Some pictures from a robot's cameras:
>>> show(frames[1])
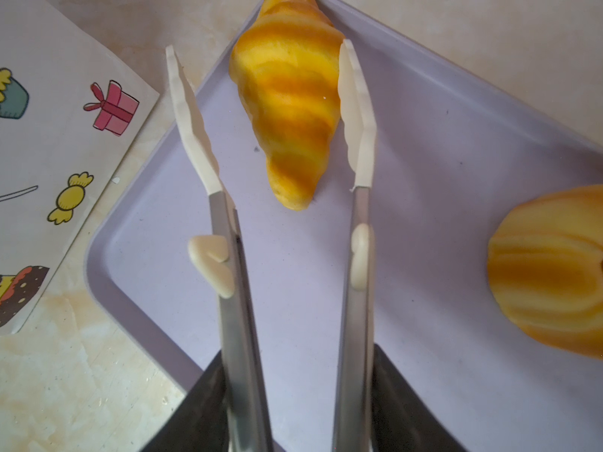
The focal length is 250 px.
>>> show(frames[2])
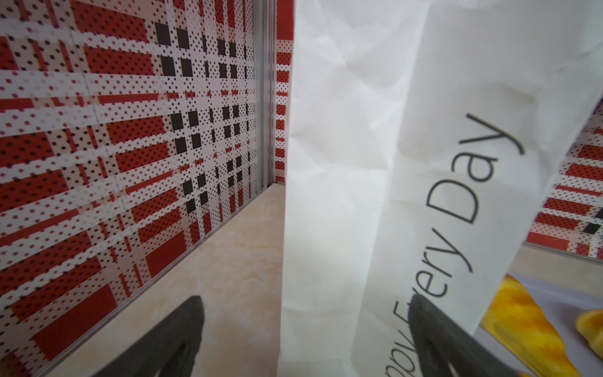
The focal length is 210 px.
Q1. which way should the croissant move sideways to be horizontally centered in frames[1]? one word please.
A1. left

